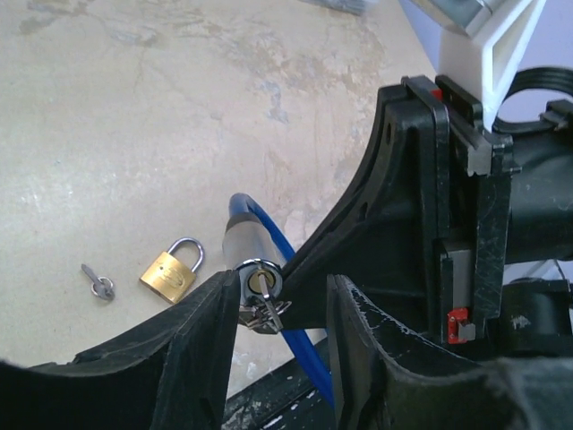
Seen from the camera, the small brass padlock at <169, 274> lies at a depth of 32.6 centimetres.
Looking through the camera, the loose small key at <99, 285> is about 30.6 centimetres away.
In this image, the depth of the surface at <435, 29> is roughly 69.3 centimetres.
The range from the camera to the surface at <282, 279> is 16.8 centimetres.
